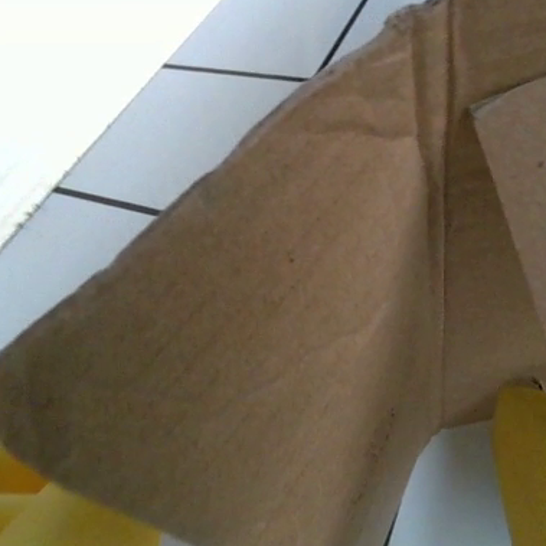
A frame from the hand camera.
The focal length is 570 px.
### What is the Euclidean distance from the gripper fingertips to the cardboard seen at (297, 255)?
About 0.040 m.

